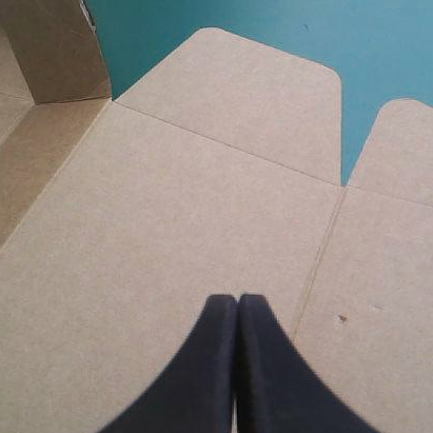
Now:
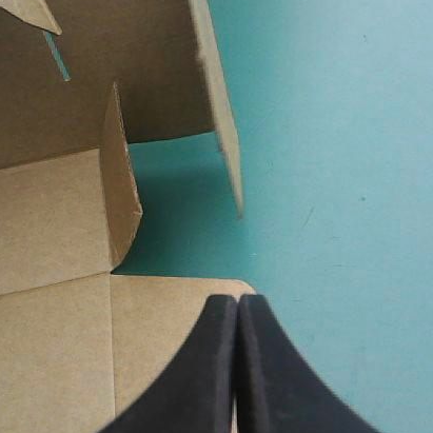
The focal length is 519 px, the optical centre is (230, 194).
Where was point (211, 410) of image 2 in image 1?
on the gripper
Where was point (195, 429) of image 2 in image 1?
on the gripper
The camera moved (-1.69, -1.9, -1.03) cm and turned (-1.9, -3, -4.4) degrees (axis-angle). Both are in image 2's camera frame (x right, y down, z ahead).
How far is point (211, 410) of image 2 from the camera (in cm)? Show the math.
Same point in image 1: it moves with the camera, so can't triangulate
Estimated depth ≈ 7.4 cm
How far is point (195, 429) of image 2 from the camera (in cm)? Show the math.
Same point in image 1: it moves with the camera, so can't triangulate
Estimated depth ≈ 6.8 cm
